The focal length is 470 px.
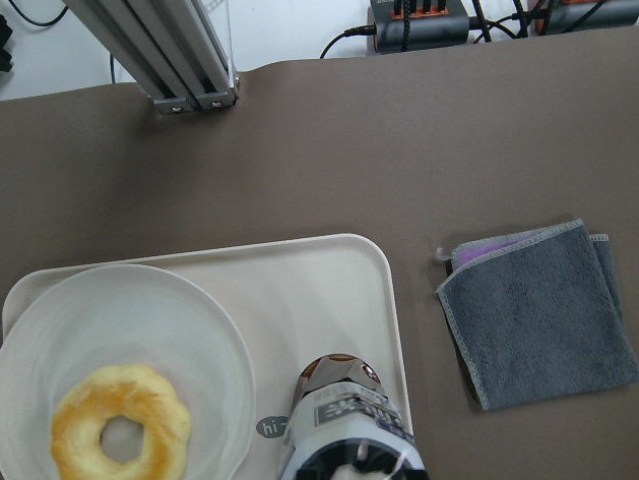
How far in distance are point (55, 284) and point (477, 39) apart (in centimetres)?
45.3

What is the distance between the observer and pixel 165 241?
386 mm

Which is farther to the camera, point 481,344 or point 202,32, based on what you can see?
point 481,344

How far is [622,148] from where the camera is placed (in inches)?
15.09

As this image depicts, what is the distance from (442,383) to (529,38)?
29.7 centimetres

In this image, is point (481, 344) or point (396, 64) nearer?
point (481, 344)

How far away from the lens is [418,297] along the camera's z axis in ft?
1.228

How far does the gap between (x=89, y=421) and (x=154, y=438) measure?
0.051 metres

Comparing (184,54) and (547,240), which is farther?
(547,240)

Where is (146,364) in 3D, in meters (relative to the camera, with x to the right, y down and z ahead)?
(-0.136, 0.098, 0.370)

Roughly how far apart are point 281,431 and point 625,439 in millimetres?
262

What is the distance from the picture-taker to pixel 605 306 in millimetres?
358

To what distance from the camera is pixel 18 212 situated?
0.394 meters

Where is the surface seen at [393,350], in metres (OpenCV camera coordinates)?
(0.058, 0.086, 0.368)

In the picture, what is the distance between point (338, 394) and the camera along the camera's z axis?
0.810 feet

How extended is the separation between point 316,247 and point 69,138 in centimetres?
23.1

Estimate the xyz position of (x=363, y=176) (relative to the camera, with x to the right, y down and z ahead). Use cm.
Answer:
(3.6, -5.2, 38.8)

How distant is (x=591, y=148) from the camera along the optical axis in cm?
38.4

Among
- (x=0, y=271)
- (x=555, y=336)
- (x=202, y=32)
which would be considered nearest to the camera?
(x=202, y=32)

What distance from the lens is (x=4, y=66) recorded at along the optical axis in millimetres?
507

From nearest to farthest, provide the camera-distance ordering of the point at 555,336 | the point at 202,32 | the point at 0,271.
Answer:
the point at 202,32, the point at 555,336, the point at 0,271

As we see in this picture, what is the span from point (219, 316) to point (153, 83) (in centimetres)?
18.2

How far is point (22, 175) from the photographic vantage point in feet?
1.304
